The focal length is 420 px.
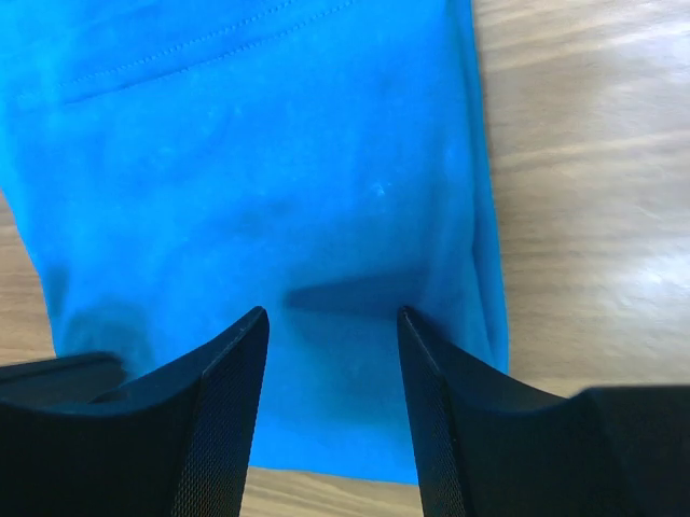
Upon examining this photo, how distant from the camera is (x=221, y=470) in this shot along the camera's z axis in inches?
3.78

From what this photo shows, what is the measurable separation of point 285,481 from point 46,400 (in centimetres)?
11.5

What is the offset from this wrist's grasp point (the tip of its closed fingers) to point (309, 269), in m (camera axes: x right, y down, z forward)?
(-0.008, -0.016, 0.005)

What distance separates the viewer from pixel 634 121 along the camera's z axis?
0.358ft

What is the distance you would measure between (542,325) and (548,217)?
0.036 meters

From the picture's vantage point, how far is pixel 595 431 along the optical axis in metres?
0.036

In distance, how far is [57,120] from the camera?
182 millimetres

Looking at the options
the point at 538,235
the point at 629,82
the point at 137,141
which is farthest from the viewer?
the point at 137,141

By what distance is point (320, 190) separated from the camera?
0.143 meters

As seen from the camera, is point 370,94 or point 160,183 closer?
point 370,94

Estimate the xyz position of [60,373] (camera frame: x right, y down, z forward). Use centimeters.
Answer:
(-10.5, 4.1, 15.3)

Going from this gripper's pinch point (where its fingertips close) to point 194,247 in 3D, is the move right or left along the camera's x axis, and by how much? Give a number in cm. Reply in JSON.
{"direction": "left", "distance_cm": 5.6}

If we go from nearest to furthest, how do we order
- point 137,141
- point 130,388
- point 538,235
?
1. point 130,388
2. point 538,235
3. point 137,141

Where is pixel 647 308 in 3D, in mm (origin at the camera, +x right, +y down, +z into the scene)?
(88, 14, 122)

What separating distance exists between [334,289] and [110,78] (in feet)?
0.400

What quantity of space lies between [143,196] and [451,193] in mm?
125

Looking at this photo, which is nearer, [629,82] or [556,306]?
[629,82]

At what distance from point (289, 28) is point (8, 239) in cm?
20.4

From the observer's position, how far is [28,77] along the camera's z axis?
0.595 ft

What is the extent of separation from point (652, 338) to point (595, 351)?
0.016 metres

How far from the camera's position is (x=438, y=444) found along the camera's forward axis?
0.085m

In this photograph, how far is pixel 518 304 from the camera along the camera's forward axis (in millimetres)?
136

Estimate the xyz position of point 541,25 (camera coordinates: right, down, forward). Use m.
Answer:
(0.051, -0.062, 0.110)

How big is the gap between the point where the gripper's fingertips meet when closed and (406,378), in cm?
3.4

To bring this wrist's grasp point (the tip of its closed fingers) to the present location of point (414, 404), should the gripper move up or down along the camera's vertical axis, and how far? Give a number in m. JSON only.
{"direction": "down", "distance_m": 0.020}

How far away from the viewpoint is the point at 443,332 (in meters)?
0.139
